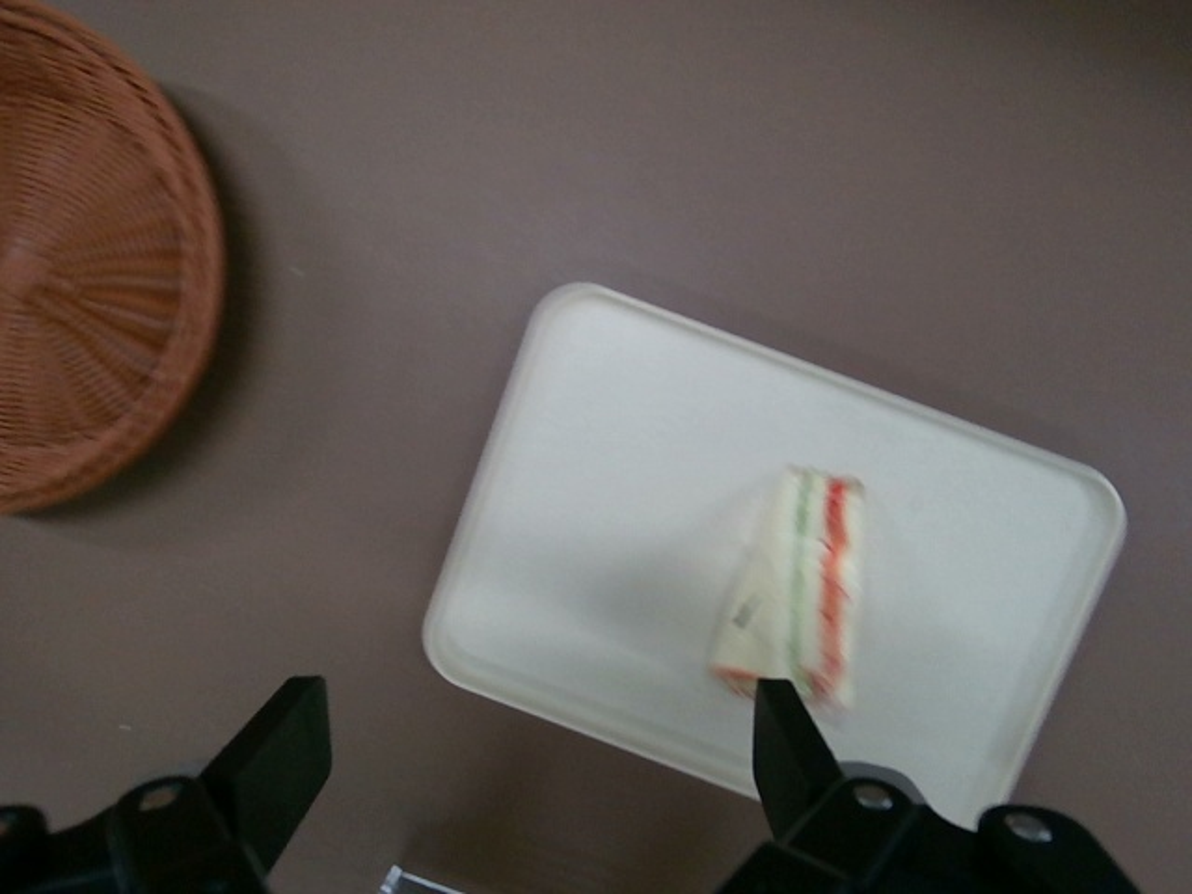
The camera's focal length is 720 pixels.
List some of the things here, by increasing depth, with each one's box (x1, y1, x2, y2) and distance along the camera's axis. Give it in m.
brown wicker basket: [0, 0, 224, 512], 0.443 m
wrapped sandwich: [711, 467, 862, 708], 0.444 m
white plastic tray: [425, 285, 1125, 825], 0.447 m

